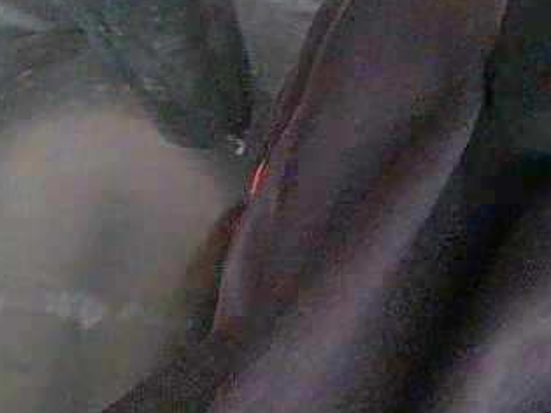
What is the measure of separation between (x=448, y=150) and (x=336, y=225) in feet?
0.060

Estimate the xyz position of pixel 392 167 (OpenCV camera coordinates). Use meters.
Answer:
(0.016, -0.005, 0.094)

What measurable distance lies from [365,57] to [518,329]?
44 millimetres

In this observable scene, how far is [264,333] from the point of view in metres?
0.088

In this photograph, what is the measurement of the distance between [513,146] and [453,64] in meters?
0.015

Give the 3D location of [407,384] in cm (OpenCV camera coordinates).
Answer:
(1.6, 2.1, 8.3)

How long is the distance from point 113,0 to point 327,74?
0.044m

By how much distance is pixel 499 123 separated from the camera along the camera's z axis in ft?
0.299

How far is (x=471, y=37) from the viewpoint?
9.8cm

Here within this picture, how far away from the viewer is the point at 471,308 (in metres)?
0.086

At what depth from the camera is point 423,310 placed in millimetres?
86

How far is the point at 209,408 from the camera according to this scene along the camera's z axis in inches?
3.43

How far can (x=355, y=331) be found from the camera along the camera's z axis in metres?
0.084

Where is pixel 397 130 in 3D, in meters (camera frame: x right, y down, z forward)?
(0.017, -0.011, 0.097)

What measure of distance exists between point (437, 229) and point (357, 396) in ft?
0.079

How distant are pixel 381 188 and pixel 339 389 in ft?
0.089

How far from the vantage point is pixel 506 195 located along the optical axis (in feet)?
0.299

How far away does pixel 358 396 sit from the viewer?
0.081 metres
